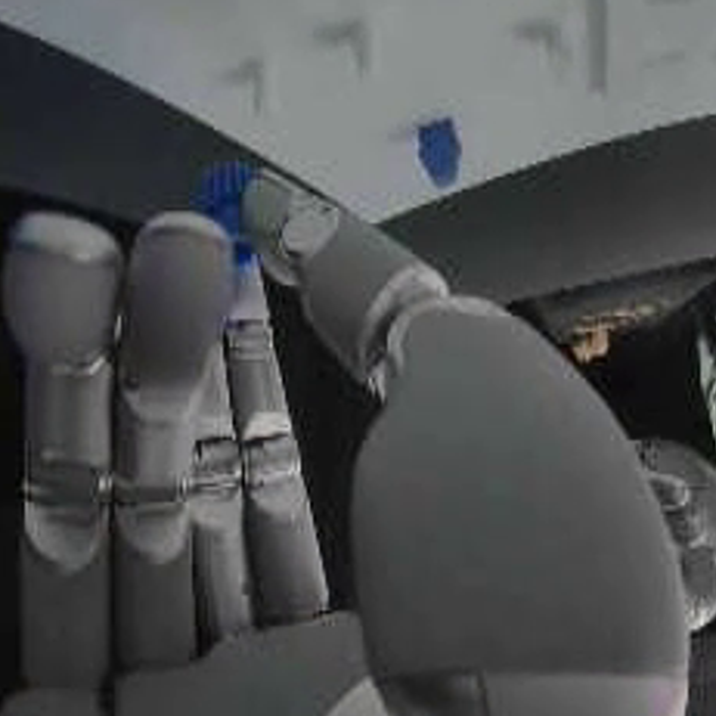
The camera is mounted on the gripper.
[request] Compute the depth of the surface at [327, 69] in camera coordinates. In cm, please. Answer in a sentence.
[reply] Seen from the camera, the surface at [327, 69] lies at a depth of 15.0 centimeters.
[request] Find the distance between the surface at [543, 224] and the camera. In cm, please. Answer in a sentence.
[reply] The surface at [543, 224] is at a depth of 34.8 centimeters.
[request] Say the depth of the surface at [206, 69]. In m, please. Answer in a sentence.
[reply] From the lens, the surface at [206, 69] is about 0.137 meters away.
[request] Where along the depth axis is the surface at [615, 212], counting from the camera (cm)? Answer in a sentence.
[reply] The distance between the lens and the surface at [615, 212] is 33.1 centimeters.
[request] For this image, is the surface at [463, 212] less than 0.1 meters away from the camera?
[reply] No
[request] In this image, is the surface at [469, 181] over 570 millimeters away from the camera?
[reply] No
